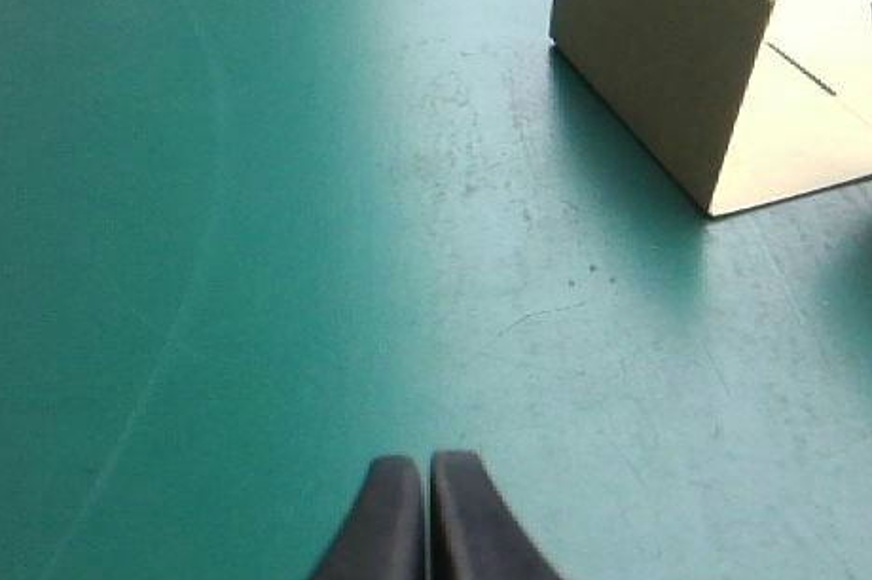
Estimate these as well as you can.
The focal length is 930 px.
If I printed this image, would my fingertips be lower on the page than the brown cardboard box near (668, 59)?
yes
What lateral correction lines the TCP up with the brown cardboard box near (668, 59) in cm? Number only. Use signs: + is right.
11.4
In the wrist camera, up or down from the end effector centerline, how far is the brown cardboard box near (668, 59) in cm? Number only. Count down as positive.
-1.4
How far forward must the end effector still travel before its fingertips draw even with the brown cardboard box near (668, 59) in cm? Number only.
32.3
